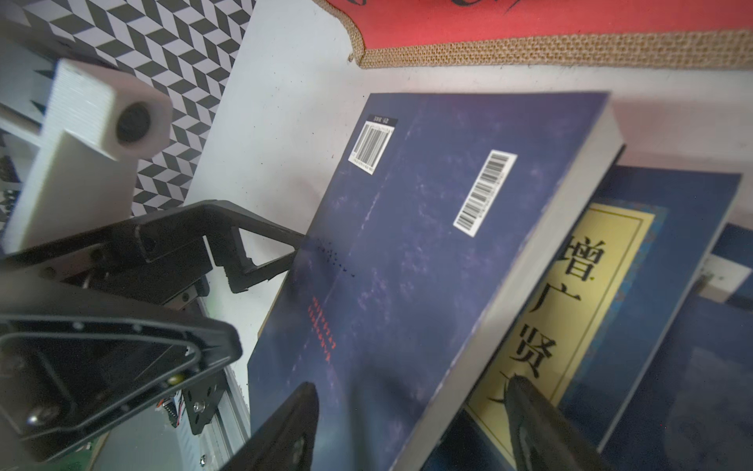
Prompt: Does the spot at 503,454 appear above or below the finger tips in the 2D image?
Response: below

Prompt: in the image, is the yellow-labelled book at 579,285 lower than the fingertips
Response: no

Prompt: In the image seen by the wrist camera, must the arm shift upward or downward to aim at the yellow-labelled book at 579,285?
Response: up

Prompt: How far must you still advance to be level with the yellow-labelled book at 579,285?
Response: 0.5 in

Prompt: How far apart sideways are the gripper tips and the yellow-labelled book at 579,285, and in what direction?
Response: 2.5 in right

